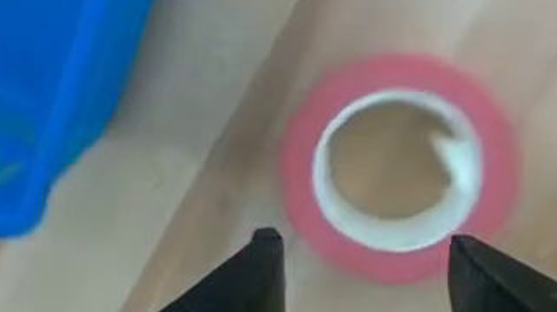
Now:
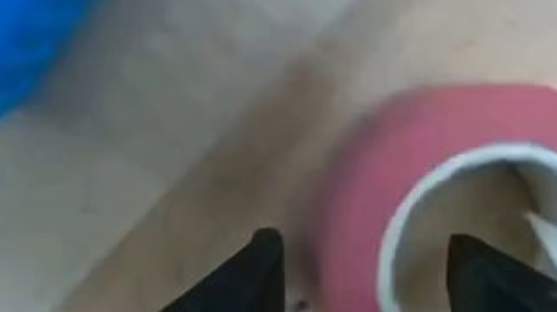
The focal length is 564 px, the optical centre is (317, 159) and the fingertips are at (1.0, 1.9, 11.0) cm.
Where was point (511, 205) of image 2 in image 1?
[412, 130]
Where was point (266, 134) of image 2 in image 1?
[254, 119]
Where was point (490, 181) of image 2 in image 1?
[394, 116]
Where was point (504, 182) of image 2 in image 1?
[403, 116]
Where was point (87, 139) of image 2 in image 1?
[149, 140]
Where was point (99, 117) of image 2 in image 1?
[151, 126]
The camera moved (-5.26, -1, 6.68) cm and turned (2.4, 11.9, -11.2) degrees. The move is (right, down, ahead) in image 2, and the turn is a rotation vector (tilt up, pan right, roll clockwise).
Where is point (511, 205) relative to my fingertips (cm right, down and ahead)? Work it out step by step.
Match in image 1: (412, 130)
Lens distortion: small
Corrected for the turn = (412, 130) rotated by (-2.4, -11.9, 11.2) degrees = (296, 161)
Parallax in x = 296 - 511 = -215 px
Pixels from centre = 296 - 317 = -21 px
Depth = (focal length * move right - pixels from centre * move ahead) / parallax = (564 * (-5.26) - (-21) * 6.68) / (-215) = (-2966.64 - (-140.28)) / (-215) = -2826.36 / (-215) = 13.1 cm
Right of the camera = (x - centre x) * depth / focal length = (511 - 317) * 13.1 / 564 = 4.5 cm
Down from the camera = (y - centre y) * depth / focal length = (205 - 159) * 13.1 / 564 = 1.1 cm
Offset = (right, down, depth) - fingertips = (4.5, 1.1, 13.1) - (1.0, 1.9, 11.0) = (3.5, -0.8, 2.1) cm
Would the fingertips close on that exact spot? no
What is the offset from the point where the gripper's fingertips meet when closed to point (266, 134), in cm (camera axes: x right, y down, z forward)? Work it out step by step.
Match in image 1: (254, 119)
Lens distortion: small
Corrected for the turn = (254, 119) rotated by (-2.4, -11.9, 11.2) degrees = (139, 118)
Parallax in x = 139 - 266 = -127 px
Pixels from centre = 139 - 317 = -178 px
Depth = (focal length * move right - pixels from centre * move ahead) / parallax = (564 * (-5.26) - (-178) * 6.68) / (-127) = (-2966.64 - (-1189.04)) / (-127) = -1777.6 / (-127) = 14.0 cm
Right of the camera = (x - centre x) * depth / focal length = (266 - 317) * 14.0 / 564 = -1.3 cm
Down from the camera = (y - centre y) * depth / focal length = (134 - 159) * 14.0 / 564 = -0.6 cm
Offset = (right, down, depth) - fingertips = (-1.3, -0.6, 14.0) - (1.0, 1.9, 11.0) = (-2.3, -2.5, 3.0) cm
Would the fingertips close on that exact spot? no
